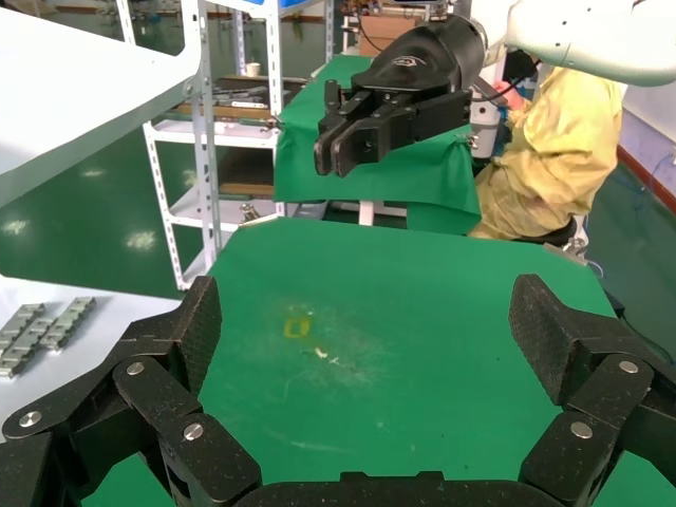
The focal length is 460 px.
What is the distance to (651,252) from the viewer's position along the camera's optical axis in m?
2.712

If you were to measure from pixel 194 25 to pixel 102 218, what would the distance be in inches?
83.43

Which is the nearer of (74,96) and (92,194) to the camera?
(74,96)

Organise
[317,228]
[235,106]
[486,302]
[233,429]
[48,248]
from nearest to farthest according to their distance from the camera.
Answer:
[233,429] → [486,302] → [317,228] → [235,106] → [48,248]

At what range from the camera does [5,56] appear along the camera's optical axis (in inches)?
21.30

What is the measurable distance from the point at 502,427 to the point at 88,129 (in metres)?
0.506

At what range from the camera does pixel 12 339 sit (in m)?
0.656

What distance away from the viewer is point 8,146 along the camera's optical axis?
0.375m

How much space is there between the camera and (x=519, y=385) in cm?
52.9

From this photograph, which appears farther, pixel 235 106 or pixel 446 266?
pixel 235 106

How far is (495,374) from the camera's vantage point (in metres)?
0.541

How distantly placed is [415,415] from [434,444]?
1.45 inches

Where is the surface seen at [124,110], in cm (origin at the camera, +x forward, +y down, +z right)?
(47.7, -15.0, -22.4)

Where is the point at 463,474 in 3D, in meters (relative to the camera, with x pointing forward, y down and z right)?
(0.428, 0.208, 0.117)

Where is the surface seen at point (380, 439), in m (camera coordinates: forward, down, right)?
(0.454, 0.185, 0.042)

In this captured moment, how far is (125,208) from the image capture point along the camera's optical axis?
258.1 cm

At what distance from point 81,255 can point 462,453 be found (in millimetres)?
2208

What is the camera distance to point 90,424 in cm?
9.5

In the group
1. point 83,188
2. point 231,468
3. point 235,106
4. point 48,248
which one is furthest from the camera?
point 83,188

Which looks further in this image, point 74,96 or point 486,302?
point 486,302

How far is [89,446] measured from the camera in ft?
0.315

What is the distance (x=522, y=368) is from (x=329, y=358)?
23.3 centimetres

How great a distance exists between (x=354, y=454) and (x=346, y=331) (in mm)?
178
